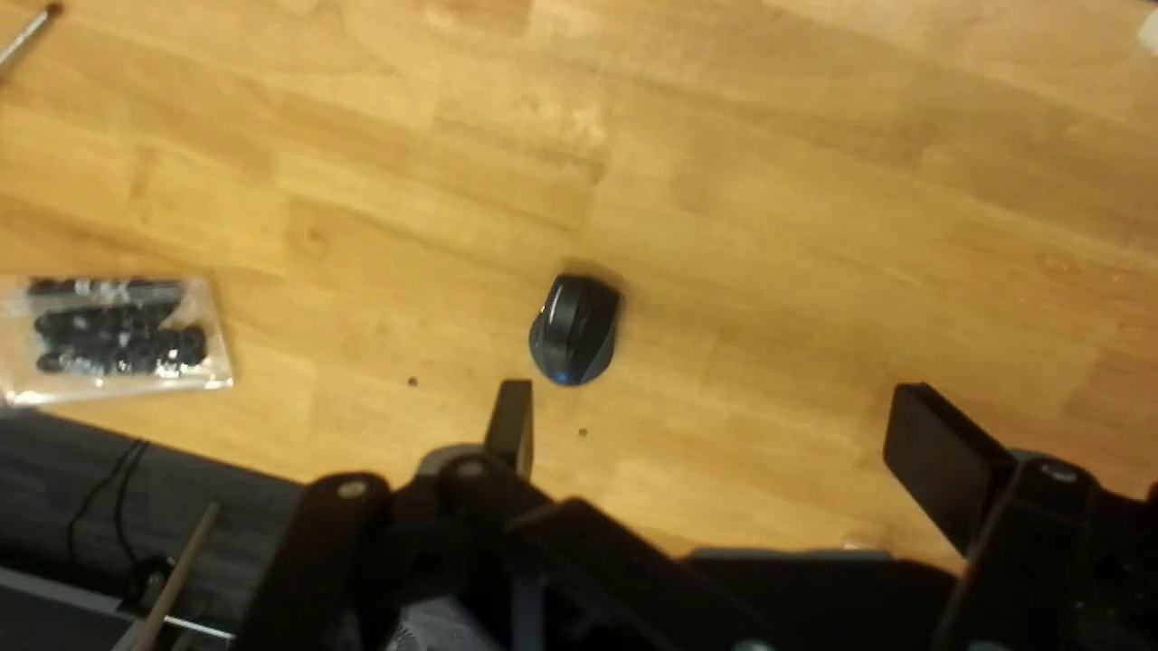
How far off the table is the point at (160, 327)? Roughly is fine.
Approximately 0.02 m

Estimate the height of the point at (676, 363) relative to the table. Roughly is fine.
Approximately 0.00 m

